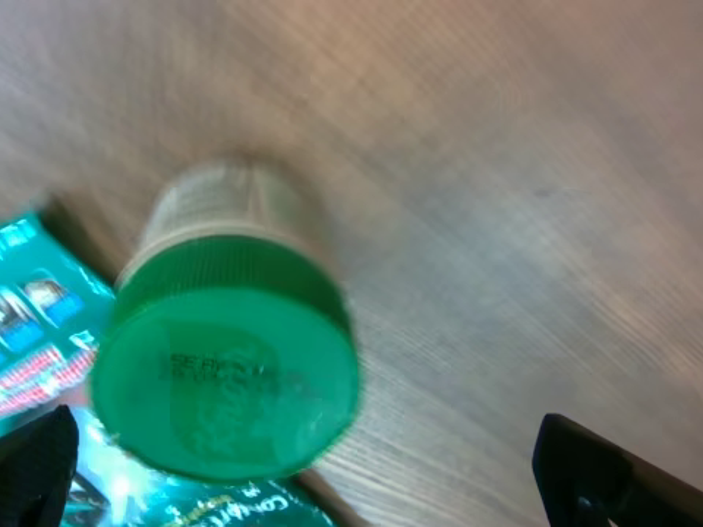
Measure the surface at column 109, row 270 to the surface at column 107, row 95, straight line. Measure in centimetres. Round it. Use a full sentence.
The direct distance between the surface at column 109, row 270 and the surface at column 107, row 95 works out to 7 centimeters.
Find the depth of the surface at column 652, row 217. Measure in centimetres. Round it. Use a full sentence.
Seen from the camera, the surface at column 652, row 217 lies at a depth of 21 centimeters.
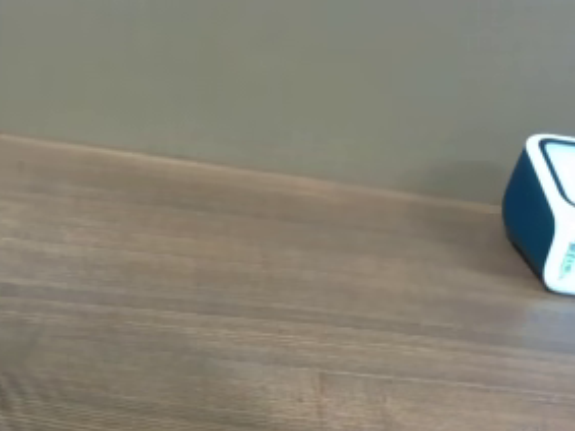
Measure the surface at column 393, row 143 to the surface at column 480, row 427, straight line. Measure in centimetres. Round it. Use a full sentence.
The direct distance between the surface at column 393, row 143 and the surface at column 480, row 427 works out to 31 centimeters.
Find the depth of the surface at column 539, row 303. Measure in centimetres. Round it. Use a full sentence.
Seen from the camera, the surface at column 539, row 303 lies at a depth of 52 centimeters.
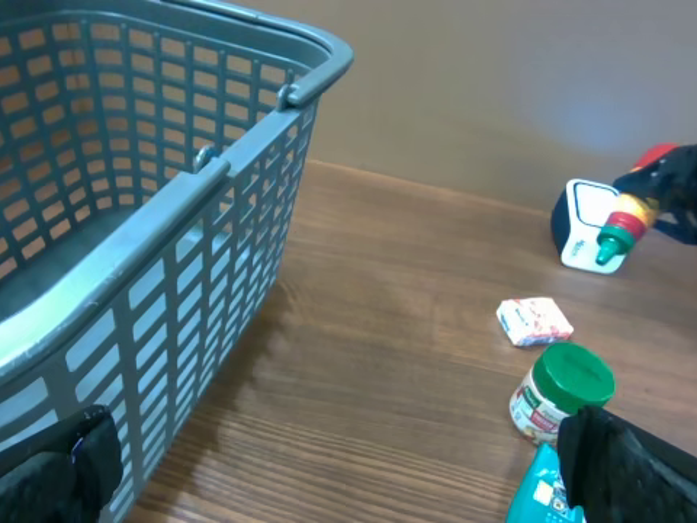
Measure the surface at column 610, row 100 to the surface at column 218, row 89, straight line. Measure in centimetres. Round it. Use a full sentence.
The direct distance between the surface at column 610, row 100 and the surface at column 218, row 89 works out to 56 centimeters.
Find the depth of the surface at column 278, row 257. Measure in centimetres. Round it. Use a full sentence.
Seen from the camera, the surface at column 278, row 257 lies at a depth of 47 centimeters.
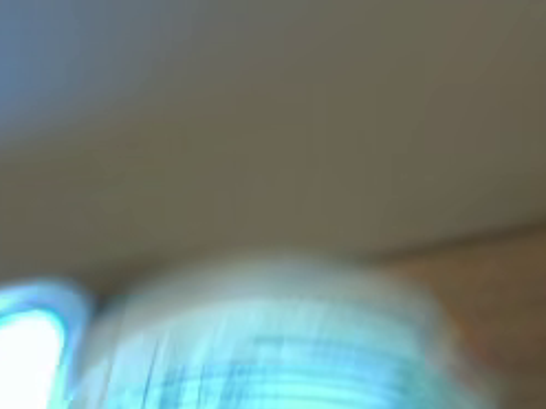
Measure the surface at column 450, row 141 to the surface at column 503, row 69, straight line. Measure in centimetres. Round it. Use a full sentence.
The direct distance between the surface at column 450, row 141 and the surface at column 503, row 69 works out to 4 centimeters.
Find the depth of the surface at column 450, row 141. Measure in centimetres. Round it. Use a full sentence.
Seen from the camera, the surface at column 450, row 141 lies at a depth of 29 centimeters.
